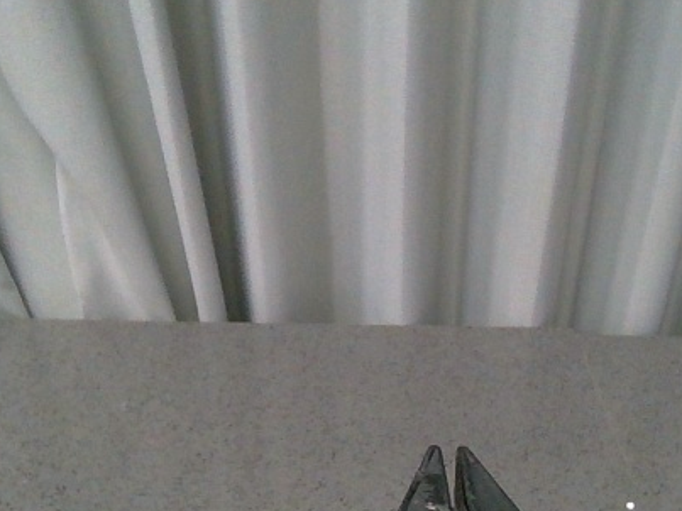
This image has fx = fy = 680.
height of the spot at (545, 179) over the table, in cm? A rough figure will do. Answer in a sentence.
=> Its height is 16 cm.
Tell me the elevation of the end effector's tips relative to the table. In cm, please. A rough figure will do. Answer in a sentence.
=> The tips are 29 cm up.
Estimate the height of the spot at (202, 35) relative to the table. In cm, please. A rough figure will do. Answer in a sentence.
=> Its height is 27 cm.
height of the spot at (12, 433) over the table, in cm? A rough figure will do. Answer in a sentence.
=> It's 0 cm up.
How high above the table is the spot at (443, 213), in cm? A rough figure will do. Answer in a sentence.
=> Its height is 11 cm.
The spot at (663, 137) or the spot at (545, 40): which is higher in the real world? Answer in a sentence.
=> The spot at (545, 40) is higher.
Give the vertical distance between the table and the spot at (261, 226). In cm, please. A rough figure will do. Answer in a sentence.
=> It's 11 cm up.
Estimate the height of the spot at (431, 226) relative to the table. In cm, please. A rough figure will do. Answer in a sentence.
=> It's 10 cm up.
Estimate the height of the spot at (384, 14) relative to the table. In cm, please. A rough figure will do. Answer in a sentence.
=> Its height is 29 cm.
